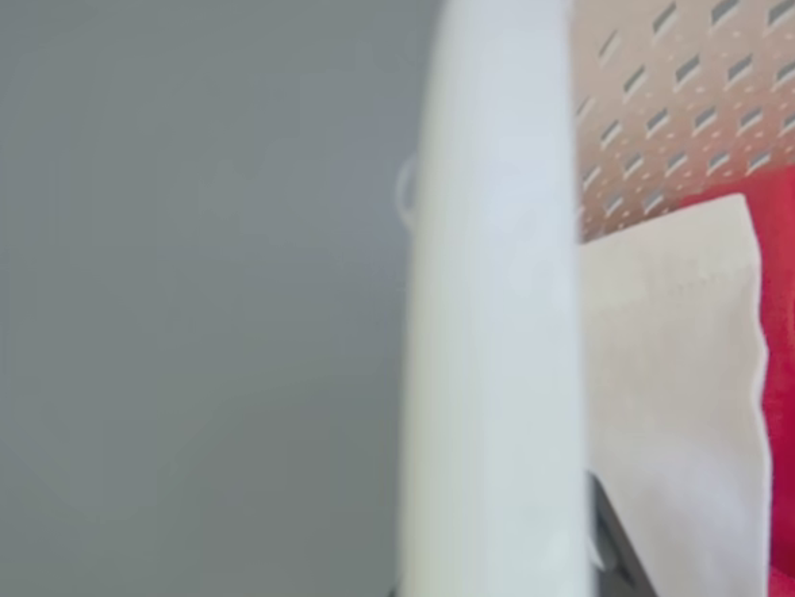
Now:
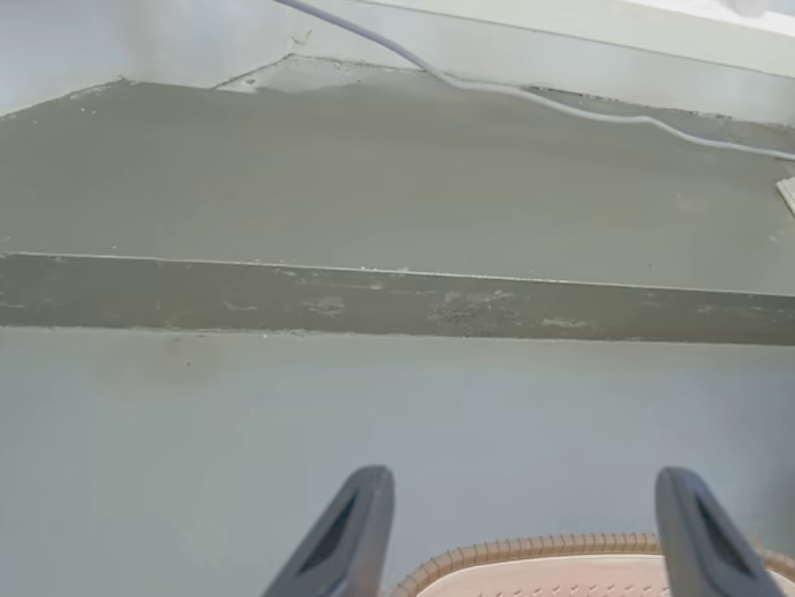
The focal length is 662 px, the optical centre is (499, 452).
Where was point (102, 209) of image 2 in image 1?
out of view
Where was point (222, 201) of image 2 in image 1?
out of view
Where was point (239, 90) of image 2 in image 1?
out of view
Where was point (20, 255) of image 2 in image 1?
out of view
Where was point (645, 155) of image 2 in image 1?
out of view
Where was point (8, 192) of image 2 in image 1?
out of view
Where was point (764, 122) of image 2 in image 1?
out of view
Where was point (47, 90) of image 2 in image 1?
out of view
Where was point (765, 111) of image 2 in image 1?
out of view
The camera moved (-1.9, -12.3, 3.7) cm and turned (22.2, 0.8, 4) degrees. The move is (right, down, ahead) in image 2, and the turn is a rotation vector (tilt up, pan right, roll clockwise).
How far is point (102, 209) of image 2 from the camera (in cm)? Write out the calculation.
Same point in image 1: out of view, so can't triangulate
Depth ≈ 51.3 cm
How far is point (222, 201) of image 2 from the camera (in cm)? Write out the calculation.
Same point in image 1: out of view, so can't triangulate
Depth ≈ 54.9 cm
